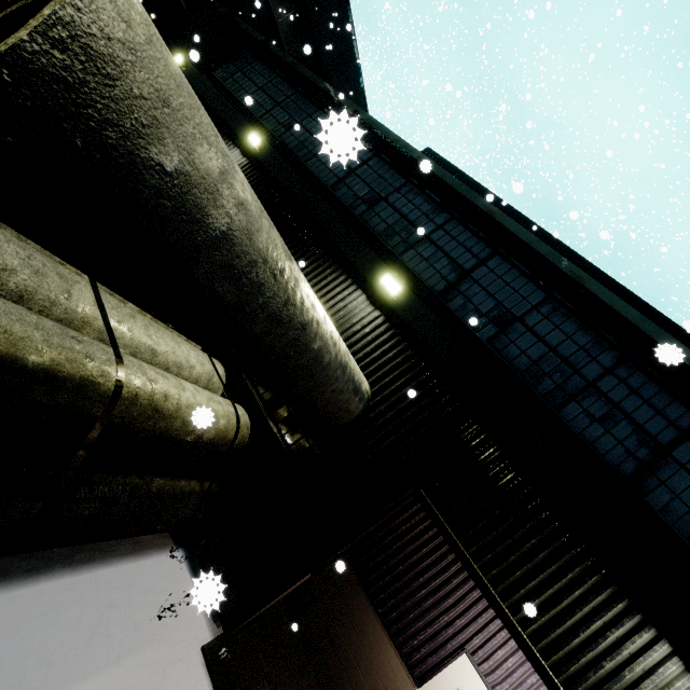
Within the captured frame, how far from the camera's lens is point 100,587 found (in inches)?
154

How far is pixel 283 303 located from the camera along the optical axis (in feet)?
8.27

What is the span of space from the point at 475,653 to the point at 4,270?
27.2 feet

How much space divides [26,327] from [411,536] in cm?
665

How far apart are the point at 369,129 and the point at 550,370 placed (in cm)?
686

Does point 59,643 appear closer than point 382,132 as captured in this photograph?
Yes

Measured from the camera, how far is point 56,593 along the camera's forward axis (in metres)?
3.47

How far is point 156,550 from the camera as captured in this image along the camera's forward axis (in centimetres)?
492

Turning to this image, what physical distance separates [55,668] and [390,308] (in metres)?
5.94

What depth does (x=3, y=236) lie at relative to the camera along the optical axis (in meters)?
3.17

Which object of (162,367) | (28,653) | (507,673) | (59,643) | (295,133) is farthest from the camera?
(295,133)

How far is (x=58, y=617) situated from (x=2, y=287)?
126 inches

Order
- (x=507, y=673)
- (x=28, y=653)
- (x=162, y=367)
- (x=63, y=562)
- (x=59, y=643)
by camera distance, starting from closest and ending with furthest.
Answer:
1. (x=28, y=653)
2. (x=59, y=643)
3. (x=63, y=562)
4. (x=162, y=367)
5. (x=507, y=673)

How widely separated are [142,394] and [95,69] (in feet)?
10.6

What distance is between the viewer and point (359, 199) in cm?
777

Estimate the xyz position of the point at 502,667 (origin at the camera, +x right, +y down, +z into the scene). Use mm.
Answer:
(2575, 5265, 5625)

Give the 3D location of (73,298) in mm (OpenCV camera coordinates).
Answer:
(-2894, -500, 3682)

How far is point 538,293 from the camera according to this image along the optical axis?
5.98 m

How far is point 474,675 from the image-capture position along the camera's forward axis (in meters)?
5.69

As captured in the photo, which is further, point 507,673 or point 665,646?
point 507,673

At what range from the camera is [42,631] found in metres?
3.19

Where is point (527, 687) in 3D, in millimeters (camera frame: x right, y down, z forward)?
(2899, 5430, 5473)
